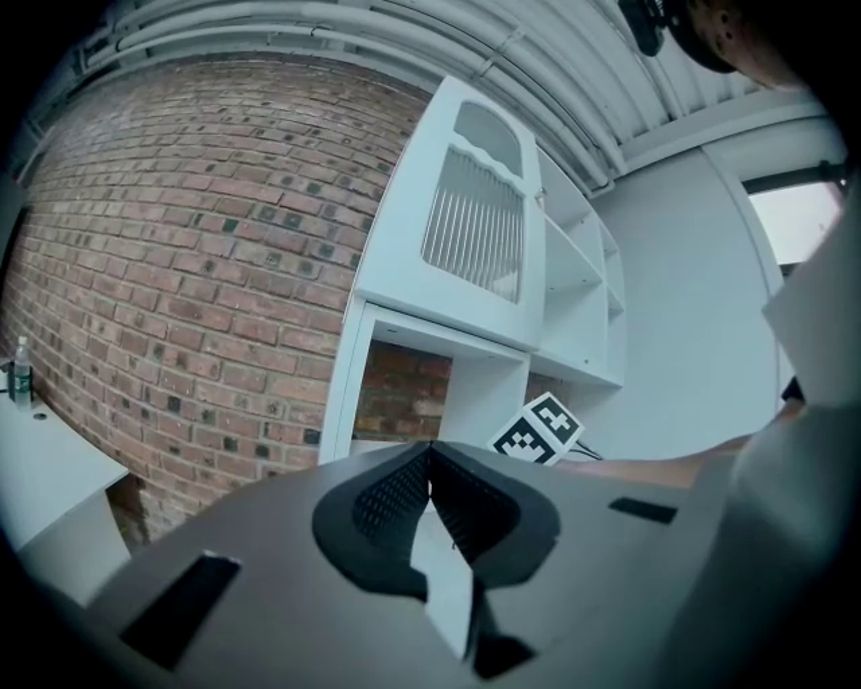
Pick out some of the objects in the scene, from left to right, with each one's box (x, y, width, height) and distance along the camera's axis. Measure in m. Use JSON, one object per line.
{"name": "white cabinet", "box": [355, 78, 190, 272], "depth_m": 0.262}
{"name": "black and white marker cube", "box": [488, 393, 96, 73], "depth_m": 0.175}

